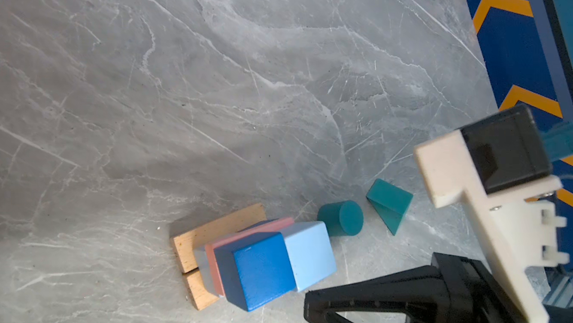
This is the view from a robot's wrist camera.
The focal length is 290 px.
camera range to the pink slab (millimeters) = 171
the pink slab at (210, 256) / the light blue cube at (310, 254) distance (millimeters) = 59
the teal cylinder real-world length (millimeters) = 41
